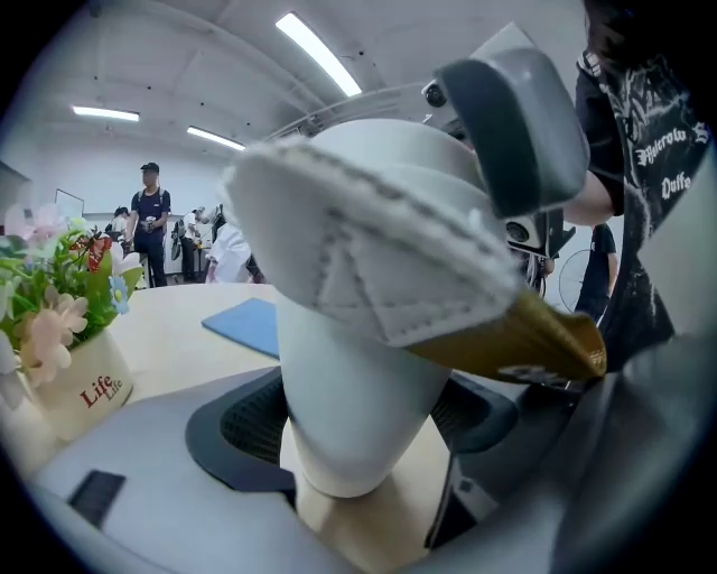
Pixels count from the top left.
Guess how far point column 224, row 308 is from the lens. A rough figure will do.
13 inches
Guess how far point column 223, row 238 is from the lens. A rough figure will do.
34 inches
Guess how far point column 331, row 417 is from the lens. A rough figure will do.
2 inches
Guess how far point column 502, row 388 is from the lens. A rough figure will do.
7 inches
